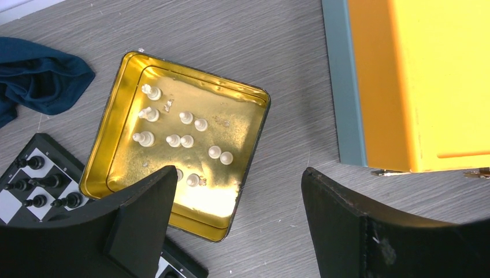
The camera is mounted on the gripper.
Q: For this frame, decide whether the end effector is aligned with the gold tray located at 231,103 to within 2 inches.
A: No.
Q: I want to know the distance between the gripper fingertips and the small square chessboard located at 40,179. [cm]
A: 27.3 centimeters.
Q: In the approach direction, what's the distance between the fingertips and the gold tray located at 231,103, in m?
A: 0.157 meters.
